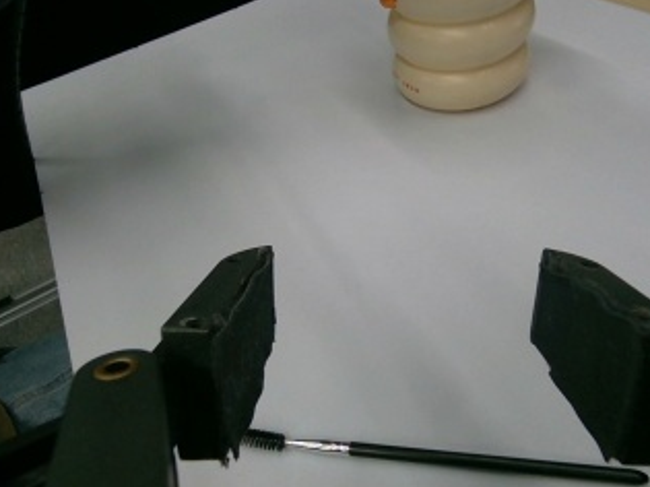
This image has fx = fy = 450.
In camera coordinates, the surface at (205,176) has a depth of 34.6 cm.
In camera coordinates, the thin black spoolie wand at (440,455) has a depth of 18.0 cm.
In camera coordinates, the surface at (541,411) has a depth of 18.2 cm.
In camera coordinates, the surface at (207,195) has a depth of 33.0 cm.
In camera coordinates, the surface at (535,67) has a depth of 34.1 cm.
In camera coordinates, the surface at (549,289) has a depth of 9.2 cm.
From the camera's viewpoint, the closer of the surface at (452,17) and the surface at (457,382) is the surface at (457,382).
